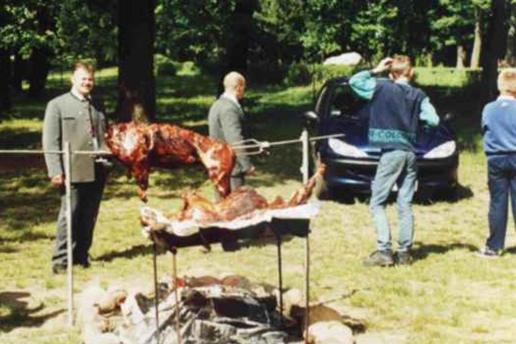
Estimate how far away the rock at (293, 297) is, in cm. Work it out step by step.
Edge pixels: (282, 296), (303, 296)
Physical span ≈ 19.2 cm
Apparent span = 303 − 282 = 21 px
Focal length ≈ 770 px
Distance from the camera = focal length × physical span ÷ apparent span = 770 × 19.2 ÷ 21 = 704.0 cm
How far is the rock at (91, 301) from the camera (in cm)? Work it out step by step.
Edge pixels: (97, 280), (81, 328)
Physical span ≈ 46.4 cm
Apparent span = √((97 − 81)² + (328 − 280)²) = 51 px
Distance from the camera = focal length × physical span ÷ apparent span = 770 × 46.4 ÷ 51 = 700.5 cm
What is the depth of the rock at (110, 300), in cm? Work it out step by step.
Edge pixels: (96, 308), (126, 292)
Physical span ≈ 31.3 cm
Apparent span = √((126 − 96)² + (308 − 292)²) = 34 px
Distance from the camera = focal length × physical span ÷ apparent span = 770 × 31.3 ÷ 34 = 708.9 cm
